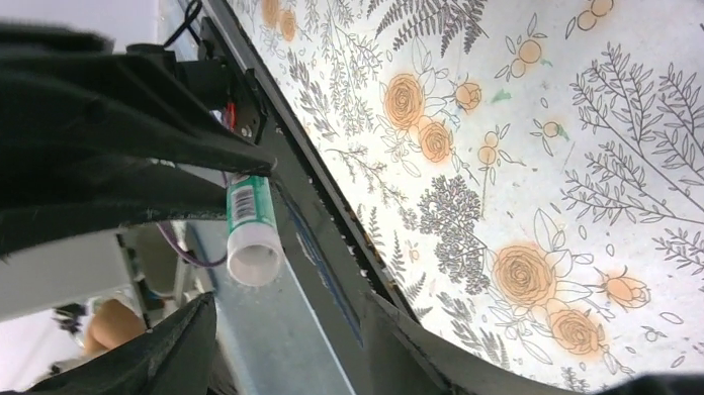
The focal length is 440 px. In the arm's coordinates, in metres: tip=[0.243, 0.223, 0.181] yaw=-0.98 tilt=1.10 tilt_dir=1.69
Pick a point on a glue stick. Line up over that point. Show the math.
Glue stick: pixel (255, 250)
Spot straight below the gripper: (582, 205)
Offset right in the image ≈ -0.012 m
Offset up in the image ≈ 0.016 m, after correcting for the viewing angle (in raw pixels, the point is below the landing spot)
Image right, in the arm's axes = (cos(yaw), sin(yaw)) = (cos(-0.98), sin(-0.98)) = (0.557, -0.830)
Image up, in the arm's axes = (-sin(yaw), cos(yaw)) = (0.830, 0.557)
Move = offset right × image right + offset up × image up = -0.012 × (0.557, -0.830) + 0.016 × (0.830, 0.557) = (0.007, 0.019) m
Target = tip + move = (0.243, 0.223) + (0.007, 0.019) = (0.250, 0.242) m
Distance to move = √(0.007² + 0.019²) = 0.02025 m
Lined up already (within 0.02 m)? 0.02025 ≥ 0.02, so no
